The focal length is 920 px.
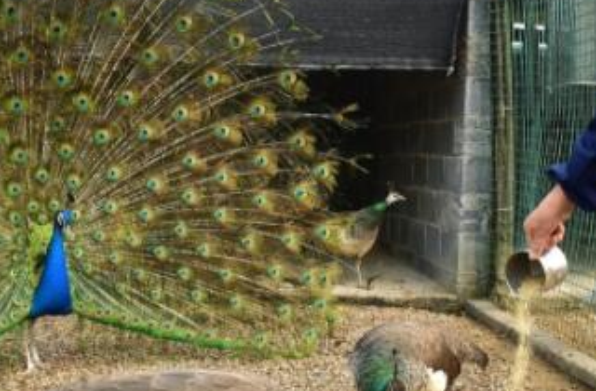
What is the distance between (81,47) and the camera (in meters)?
5.39

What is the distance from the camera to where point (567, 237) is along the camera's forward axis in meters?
6.14

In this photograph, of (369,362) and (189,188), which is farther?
(189,188)

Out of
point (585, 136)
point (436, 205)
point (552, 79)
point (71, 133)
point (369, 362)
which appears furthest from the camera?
point (436, 205)

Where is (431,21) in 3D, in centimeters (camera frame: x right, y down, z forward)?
(102, -132, 701)

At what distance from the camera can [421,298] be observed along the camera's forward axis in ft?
23.7

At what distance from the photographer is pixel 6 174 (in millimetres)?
5216

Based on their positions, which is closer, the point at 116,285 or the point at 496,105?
the point at 116,285

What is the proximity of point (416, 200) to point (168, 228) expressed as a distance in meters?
3.61

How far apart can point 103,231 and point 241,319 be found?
938mm

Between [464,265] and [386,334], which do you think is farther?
[464,265]

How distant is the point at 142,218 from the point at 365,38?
8.21ft

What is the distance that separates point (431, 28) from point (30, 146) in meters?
3.20

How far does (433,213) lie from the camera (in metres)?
7.97

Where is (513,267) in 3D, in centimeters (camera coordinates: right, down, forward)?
(113, 37, 473)

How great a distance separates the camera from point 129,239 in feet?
17.4

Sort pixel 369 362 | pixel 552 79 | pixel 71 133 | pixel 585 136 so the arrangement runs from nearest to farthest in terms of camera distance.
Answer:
pixel 585 136, pixel 369 362, pixel 71 133, pixel 552 79

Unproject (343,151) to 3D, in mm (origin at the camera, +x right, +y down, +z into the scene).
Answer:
(586, -551, 11692)

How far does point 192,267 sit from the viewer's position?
17.7ft

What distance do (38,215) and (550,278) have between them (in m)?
2.82

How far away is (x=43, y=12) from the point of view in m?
5.28

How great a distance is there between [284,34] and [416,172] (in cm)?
233

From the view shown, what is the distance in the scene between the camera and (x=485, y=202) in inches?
282
